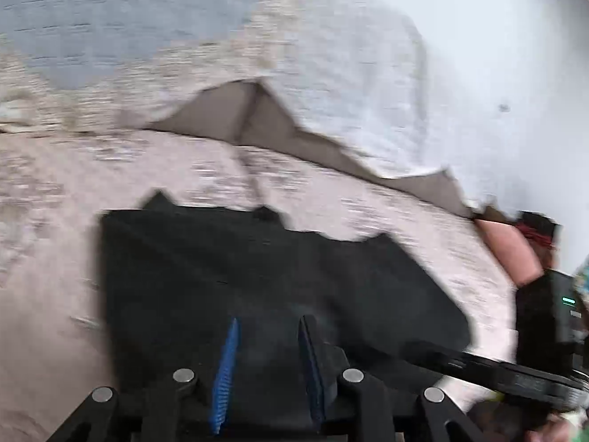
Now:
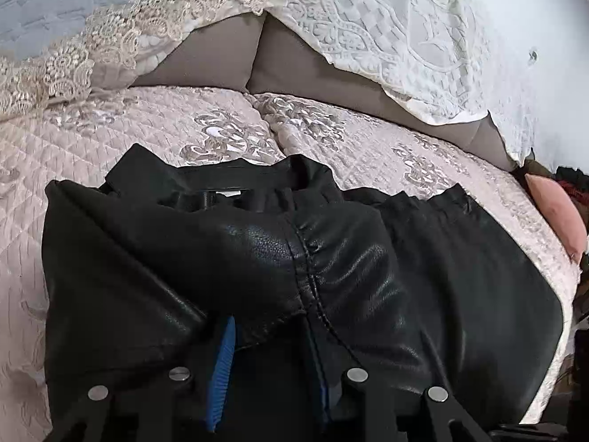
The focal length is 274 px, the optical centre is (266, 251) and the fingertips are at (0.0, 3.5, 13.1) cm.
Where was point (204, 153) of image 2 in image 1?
[201, 197]
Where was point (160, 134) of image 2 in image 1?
[168, 177]
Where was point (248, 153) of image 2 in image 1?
[233, 200]
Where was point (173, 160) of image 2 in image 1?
[178, 200]
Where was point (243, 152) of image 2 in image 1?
[229, 198]
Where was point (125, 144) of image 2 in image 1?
[144, 182]
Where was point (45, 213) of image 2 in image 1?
[97, 228]
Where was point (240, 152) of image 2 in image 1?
[227, 199]
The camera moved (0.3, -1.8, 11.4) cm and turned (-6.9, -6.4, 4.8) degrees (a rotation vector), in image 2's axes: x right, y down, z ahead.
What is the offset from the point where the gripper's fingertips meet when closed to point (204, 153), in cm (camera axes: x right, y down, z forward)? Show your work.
Match in image 1: (201, 197)
Lens distortion: too large to triangulate
Depth by eye ≈ 24.1 cm
Right of the camera ≈ -5.8 cm
Down from the camera ≈ -9.2 cm
Offset = (right, down, depth) - fingertips = (-5.8, -9.2, 24.1) - (0.0, 3.5, 13.1) = (-5.8, -12.7, 11.0) cm
If I closed now, would that point be between the fingertips? no
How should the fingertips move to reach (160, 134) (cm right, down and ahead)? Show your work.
Match in image 1: (168, 177)
Lens distortion: too large to triangulate
Depth by eye ≈ 24.4 cm
Right of the camera ≈ -10.7 cm
Down from the camera ≈ -11.8 cm
Offset = (right, down, depth) - fingertips = (-10.7, -11.8, 24.4) - (0.0, 3.5, 13.1) = (-10.7, -15.3, 11.3) cm
If I closed now, would that point be between the fingertips? no
